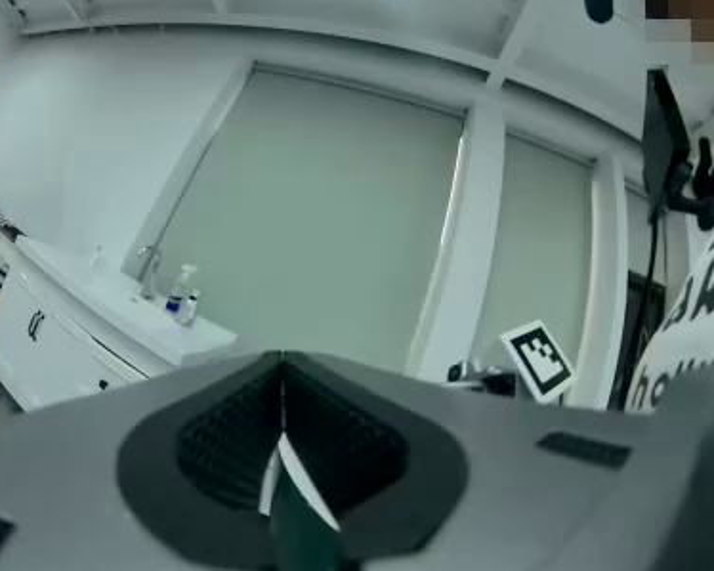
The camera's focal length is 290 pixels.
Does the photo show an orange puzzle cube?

nope

Point to a cabinet, then give the depth in feet. If it isn't there, say "none".

(65, 331), 2.5 feet

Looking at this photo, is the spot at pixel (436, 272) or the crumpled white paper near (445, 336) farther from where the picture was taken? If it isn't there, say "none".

none

